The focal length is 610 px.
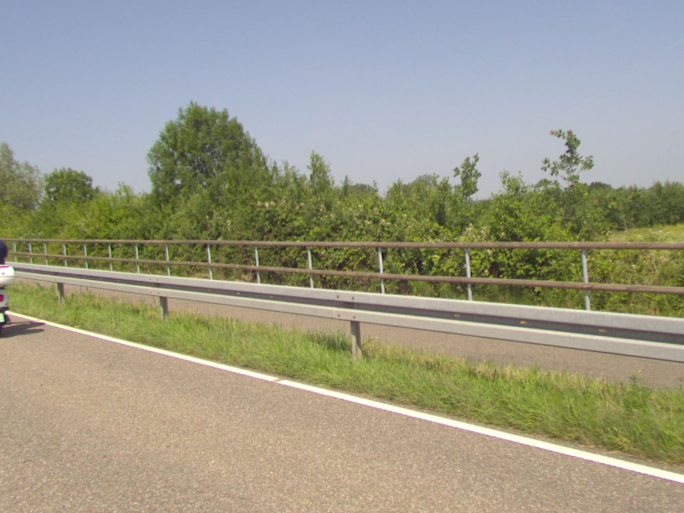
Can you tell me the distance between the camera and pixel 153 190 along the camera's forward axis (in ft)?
70.9

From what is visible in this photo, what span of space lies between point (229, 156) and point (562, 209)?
12.7 metres

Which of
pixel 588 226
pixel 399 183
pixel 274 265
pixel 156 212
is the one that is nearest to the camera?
pixel 588 226

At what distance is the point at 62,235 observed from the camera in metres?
24.5

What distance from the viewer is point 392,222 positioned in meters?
12.7

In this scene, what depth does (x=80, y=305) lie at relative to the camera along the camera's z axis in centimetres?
1126

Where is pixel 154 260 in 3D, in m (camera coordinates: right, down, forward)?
(-5.84, 0.10, 19.32)

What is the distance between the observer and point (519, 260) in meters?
10.1

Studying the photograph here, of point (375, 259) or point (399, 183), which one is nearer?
point (375, 259)

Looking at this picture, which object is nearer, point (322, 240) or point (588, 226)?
point (588, 226)

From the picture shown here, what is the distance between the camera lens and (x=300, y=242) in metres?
12.9

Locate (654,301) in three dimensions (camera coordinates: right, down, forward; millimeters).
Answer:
(4552, 633, 8704)

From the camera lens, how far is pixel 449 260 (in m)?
11.5

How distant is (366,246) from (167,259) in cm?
918

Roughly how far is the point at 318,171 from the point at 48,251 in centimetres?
1545

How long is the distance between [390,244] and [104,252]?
46.8 feet

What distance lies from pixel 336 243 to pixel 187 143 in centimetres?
1075

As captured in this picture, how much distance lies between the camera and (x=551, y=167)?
12.2 meters

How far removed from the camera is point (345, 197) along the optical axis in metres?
15.7

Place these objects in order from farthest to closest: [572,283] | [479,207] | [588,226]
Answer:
[479,207] > [588,226] > [572,283]

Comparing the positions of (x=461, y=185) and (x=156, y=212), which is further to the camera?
(x=156, y=212)

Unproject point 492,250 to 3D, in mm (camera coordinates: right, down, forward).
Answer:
(2646, -100, 10546)

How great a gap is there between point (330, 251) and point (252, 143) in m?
10.2
